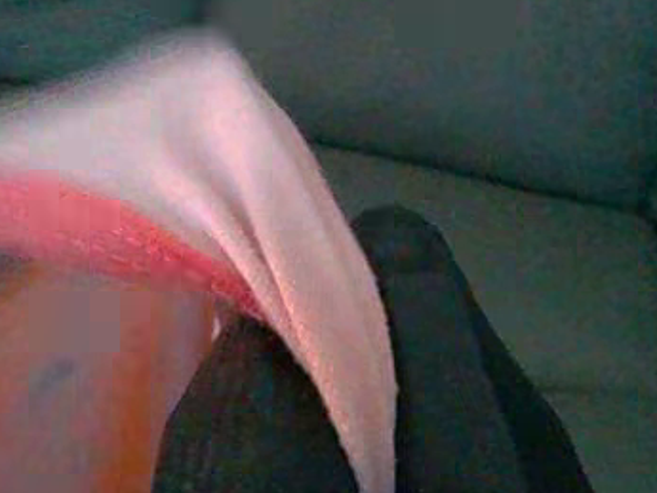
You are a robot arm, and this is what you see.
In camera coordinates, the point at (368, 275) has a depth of 70 mm.
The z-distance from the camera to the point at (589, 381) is 560 mm.
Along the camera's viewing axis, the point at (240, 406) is 61 mm out.
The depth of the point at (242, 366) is 65 mm.
